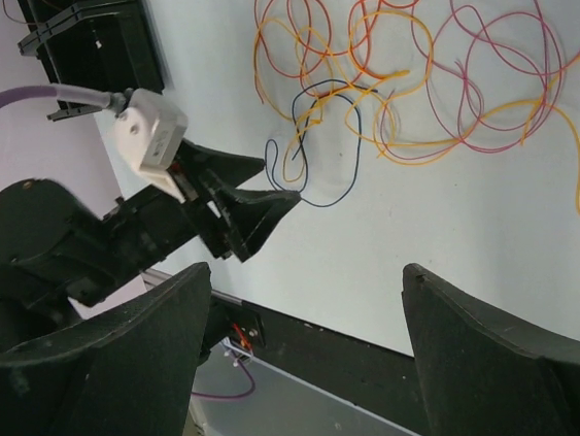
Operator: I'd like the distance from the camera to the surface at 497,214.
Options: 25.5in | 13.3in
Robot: 13.3in
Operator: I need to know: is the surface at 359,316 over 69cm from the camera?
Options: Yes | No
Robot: No
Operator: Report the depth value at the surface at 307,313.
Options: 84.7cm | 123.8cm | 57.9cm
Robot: 57.9cm
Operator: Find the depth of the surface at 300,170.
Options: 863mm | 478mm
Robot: 478mm
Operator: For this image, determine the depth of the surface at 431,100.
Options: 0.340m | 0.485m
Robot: 0.340m
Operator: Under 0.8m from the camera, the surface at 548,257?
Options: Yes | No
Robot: Yes
